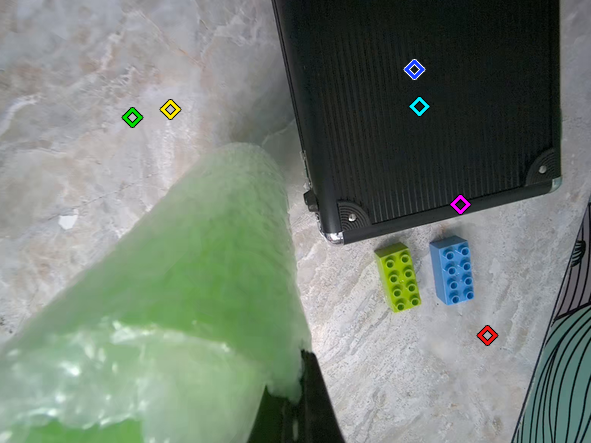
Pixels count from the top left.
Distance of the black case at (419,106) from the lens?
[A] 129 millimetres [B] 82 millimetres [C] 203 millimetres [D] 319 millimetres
C
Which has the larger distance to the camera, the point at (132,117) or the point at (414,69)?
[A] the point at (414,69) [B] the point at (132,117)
B
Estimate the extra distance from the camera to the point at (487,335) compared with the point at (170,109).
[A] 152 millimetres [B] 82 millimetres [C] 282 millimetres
B
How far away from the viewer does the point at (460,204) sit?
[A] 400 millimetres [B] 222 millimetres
B
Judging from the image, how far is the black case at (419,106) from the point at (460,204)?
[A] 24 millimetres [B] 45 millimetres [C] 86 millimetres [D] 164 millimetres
C
